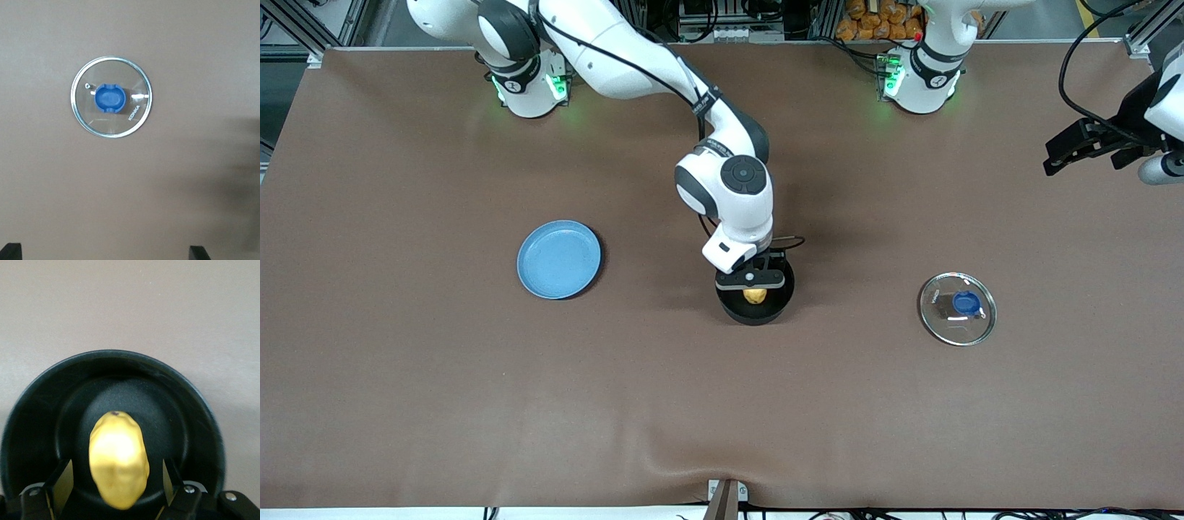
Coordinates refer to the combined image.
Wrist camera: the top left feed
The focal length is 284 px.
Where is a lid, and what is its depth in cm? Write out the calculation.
Location: (110, 97)
Opposite edges: (111, 56), (111, 137)
Size in the image = 137 − 56 = 81 px
True size ≈ 17.1 cm
Depth = focal length × true size ÷ size in the image = 284 × 17.1 ÷ 81 = 60.0 cm
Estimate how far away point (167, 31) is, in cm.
58.0
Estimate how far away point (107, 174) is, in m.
0.643
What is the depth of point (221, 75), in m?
0.594
